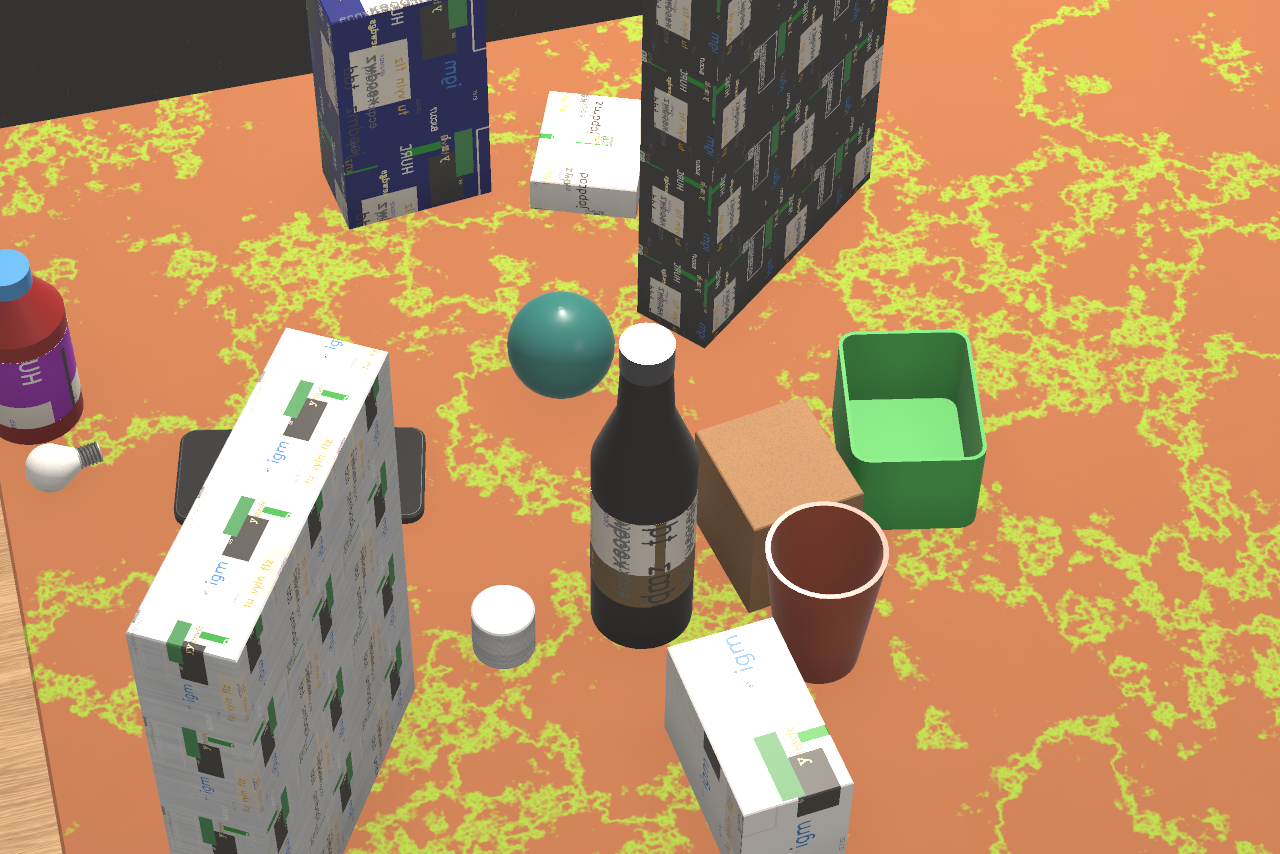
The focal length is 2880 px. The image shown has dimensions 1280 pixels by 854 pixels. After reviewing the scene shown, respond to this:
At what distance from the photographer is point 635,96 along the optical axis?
1.979 m

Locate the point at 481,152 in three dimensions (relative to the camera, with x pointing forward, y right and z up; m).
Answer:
(1.885, -0.104, 0.179)

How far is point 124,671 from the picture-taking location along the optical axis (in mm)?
1659

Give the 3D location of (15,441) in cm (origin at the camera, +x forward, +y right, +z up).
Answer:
(176.8, -38.3, -0.9)

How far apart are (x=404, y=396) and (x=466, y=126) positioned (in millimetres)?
190

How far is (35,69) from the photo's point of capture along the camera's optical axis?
2.031 metres

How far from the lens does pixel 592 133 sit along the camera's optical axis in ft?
6.285

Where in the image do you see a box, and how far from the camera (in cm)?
[588, 156], 190.1 cm

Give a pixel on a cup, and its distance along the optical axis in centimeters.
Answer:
[824, 565], 165.7 centimeters

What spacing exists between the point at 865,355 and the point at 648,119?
0.199 m

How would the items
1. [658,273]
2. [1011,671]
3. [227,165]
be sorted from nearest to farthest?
[1011,671], [658,273], [227,165]

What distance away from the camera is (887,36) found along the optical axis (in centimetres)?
202.2

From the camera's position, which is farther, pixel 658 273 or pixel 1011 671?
pixel 658 273

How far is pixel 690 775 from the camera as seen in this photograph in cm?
160.6

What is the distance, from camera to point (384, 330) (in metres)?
1.834

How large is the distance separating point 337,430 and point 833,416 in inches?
18.45

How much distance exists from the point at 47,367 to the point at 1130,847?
2.275ft

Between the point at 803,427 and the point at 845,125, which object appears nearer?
the point at 803,427

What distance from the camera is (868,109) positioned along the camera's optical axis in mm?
1869
